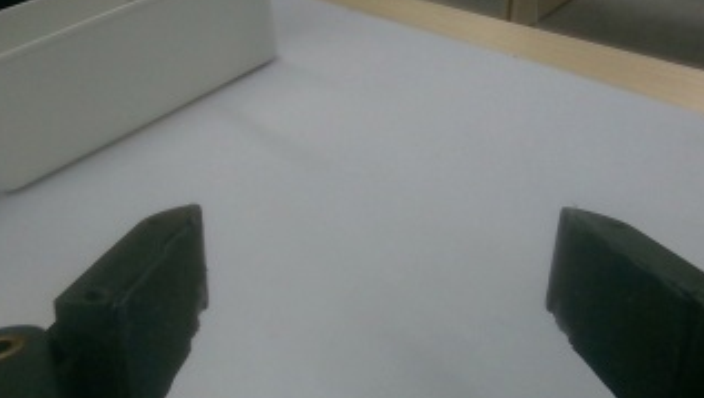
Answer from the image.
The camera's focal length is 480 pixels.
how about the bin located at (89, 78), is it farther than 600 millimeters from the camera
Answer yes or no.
No.

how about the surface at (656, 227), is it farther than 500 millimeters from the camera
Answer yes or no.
No.

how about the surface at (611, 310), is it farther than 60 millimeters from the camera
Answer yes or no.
Yes.

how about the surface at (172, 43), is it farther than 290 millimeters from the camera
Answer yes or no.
Yes.

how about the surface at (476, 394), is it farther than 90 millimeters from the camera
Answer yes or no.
Yes.

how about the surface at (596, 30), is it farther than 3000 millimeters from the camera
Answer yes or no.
No.

